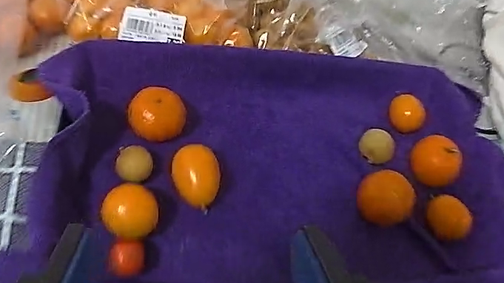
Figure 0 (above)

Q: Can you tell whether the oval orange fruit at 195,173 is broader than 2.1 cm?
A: yes
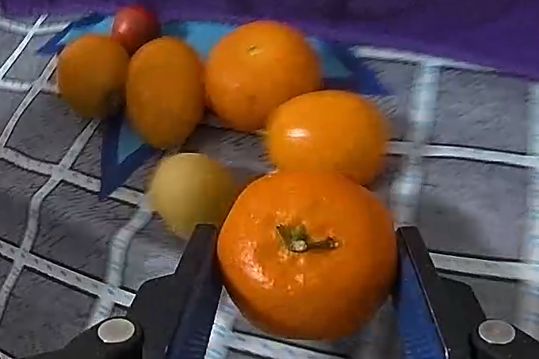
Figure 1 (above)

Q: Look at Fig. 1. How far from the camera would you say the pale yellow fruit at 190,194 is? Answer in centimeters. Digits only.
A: 14.0
